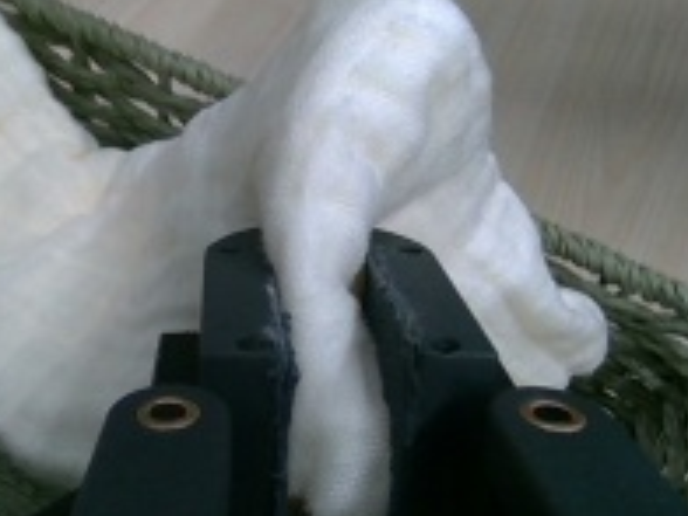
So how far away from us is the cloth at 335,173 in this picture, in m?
0.109 m.

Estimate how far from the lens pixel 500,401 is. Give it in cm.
7.6 cm.

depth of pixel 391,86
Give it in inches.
4.7 in.

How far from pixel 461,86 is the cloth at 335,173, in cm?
3.4 cm.

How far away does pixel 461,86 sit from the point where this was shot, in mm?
130 mm.

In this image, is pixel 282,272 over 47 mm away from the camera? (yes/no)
Yes.

